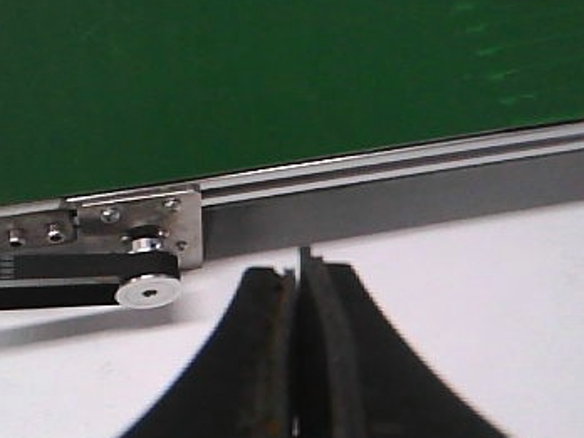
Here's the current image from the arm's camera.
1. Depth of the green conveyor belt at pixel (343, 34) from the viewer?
37.1 centimeters
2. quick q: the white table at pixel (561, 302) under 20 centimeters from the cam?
No
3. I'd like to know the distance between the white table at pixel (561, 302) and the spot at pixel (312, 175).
13.6 centimeters
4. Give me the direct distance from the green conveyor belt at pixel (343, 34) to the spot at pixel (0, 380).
21.2 centimeters
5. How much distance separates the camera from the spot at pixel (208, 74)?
35.7 centimeters
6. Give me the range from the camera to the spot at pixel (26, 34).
36.3 centimeters
